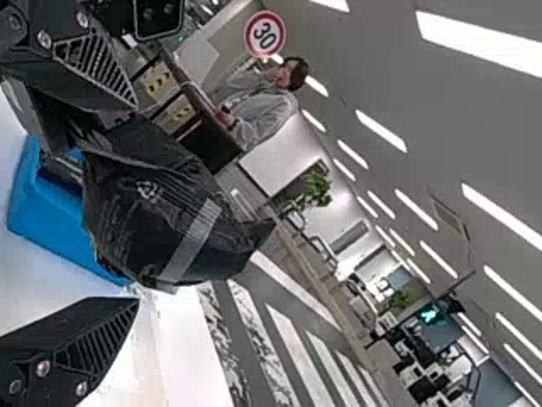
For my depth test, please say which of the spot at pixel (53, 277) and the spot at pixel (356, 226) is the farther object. The spot at pixel (356, 226).
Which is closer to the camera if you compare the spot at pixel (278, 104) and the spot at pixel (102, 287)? The spot at pixel (102, 287).
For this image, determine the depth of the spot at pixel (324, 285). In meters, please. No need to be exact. 7.1 metres.
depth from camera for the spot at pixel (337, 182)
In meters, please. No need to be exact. 8.0 metres.
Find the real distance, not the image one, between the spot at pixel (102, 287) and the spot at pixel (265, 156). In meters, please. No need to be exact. 6.7 metres.
